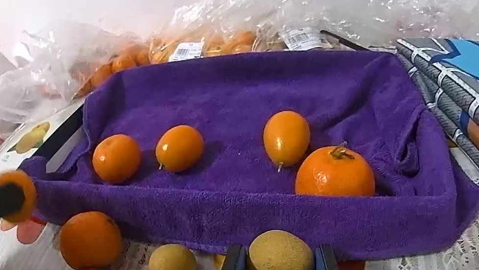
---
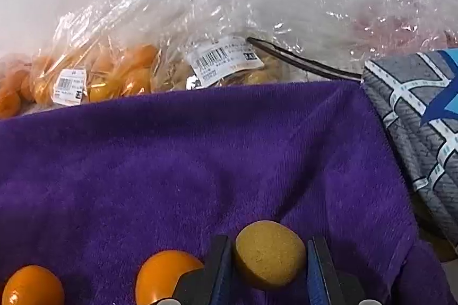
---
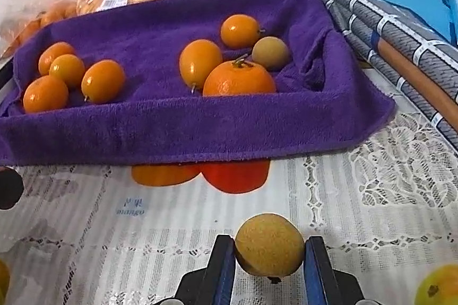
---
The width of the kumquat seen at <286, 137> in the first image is 3.2 centimeters.
